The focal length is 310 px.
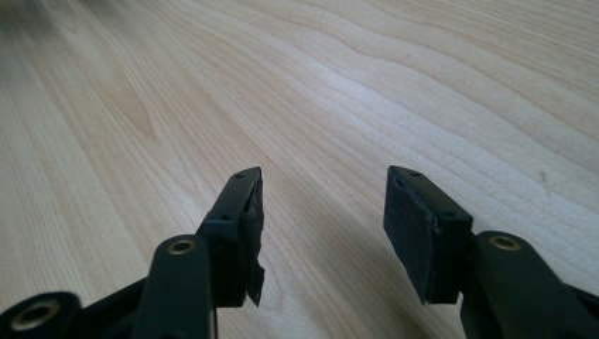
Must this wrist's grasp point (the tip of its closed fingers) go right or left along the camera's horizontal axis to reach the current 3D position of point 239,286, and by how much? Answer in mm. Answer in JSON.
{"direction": "left", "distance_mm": 23}

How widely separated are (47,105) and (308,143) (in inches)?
7.70

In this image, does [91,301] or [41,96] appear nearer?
[91,301]

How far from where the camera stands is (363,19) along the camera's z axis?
16.2cm

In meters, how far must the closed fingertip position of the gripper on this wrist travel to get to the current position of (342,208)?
0.020

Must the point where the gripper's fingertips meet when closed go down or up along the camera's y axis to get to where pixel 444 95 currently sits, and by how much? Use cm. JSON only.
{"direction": "up", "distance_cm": 3.9}

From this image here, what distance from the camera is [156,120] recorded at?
176 millimetres

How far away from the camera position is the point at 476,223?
0.366 ft

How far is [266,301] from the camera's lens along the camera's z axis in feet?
0.398

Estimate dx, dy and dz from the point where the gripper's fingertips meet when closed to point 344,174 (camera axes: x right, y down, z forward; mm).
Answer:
(11, -4, 21)

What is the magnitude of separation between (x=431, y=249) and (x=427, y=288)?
11 millimetres

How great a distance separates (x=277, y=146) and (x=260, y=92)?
0.035m

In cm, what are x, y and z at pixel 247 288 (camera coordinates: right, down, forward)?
(-1.3, 3.0, 7.6)

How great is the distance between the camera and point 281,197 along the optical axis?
13.7cm

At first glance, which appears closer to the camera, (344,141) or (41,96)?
(344,141)

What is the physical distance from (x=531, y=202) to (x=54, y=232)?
225 millimetres

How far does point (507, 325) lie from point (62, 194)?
0.211 metres

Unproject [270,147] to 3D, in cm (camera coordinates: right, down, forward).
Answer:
(-1.4, -1.0, 14.8)

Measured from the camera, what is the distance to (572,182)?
0.355 ft

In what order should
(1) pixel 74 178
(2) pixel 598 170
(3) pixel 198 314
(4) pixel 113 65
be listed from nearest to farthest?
(3) pixel 198 314 < (2) pixel 598 170 < (1) pixel 74 178 < (4) pixel 113 65

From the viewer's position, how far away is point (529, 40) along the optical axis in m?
0.132

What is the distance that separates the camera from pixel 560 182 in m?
0.109

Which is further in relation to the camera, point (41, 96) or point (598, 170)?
point (41, 96)

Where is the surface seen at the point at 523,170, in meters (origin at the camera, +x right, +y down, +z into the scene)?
(0.084, 0.000, 0.114)

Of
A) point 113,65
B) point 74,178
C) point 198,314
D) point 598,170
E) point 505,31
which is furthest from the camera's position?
point 113,65

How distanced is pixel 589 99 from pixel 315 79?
11.1 centimetres

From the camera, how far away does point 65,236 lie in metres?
0.162
